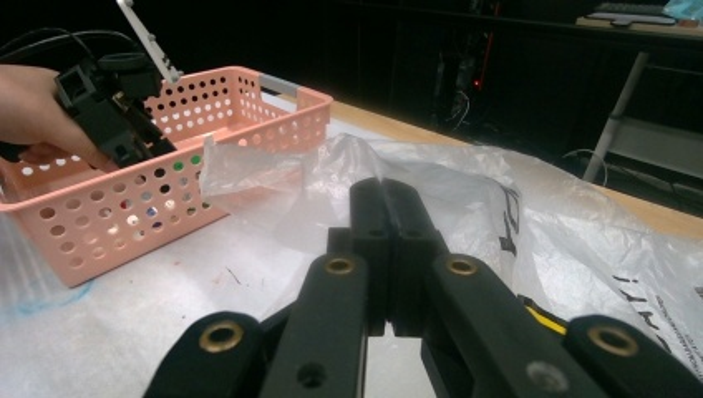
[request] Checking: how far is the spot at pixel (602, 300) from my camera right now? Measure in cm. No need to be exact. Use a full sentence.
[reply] The spot at pixel (602, 300) sits 25 centimetres from the camera.
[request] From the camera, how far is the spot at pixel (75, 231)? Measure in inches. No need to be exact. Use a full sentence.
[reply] The spot at pixel (75, 231) sits 10 inches from the camera.
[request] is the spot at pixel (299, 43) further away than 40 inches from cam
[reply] Yep.
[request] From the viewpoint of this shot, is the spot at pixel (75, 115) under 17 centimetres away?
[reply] Nope.
